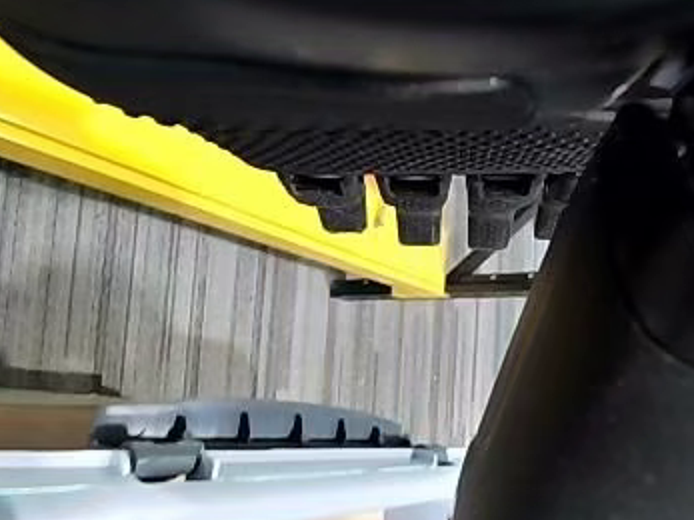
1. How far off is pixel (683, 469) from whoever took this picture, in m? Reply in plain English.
From where the picture was taken, pixel (683, 469) is about 0.06 meters away.
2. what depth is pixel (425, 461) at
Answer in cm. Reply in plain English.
In this image, the depth of pixel (425, 461) is roughly 32 centimeters.
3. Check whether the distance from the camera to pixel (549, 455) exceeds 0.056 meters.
Yes
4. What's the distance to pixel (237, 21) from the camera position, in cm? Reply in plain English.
Pixel (237, 21) sits 6 centimeters from the camera.
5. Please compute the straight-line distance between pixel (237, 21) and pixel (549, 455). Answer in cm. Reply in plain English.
As the crow flies, pixel (237, 21) to pixel (549, 455) is 6 centimeters.
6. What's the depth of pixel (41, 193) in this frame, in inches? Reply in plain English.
Along the camera's viewing axis, pixel (41, 193) is 26 inches out.
